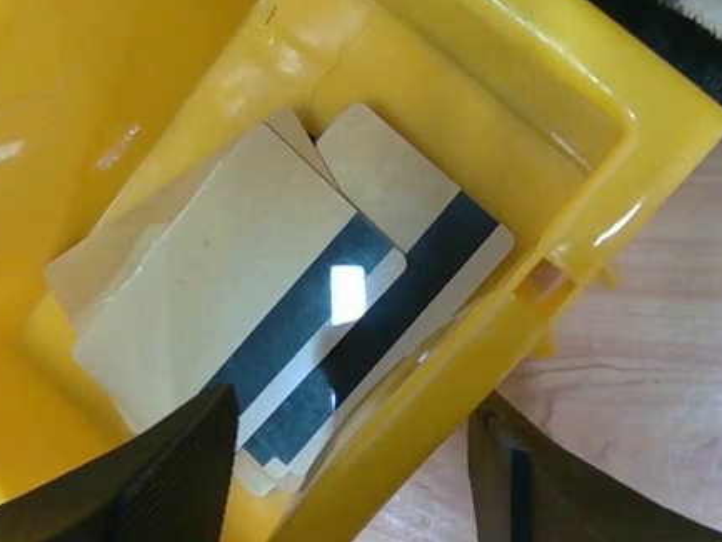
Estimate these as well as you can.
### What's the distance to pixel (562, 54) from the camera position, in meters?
About 0.103m from the camera.

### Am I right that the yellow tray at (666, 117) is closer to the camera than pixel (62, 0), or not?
yes

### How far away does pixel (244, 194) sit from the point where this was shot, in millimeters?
About 190mm from the camera.

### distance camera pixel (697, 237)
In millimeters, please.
169mm from the camera.

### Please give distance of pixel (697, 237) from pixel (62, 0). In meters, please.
Close to 0.146m.

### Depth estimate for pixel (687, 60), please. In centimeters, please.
Around 14.5cm.

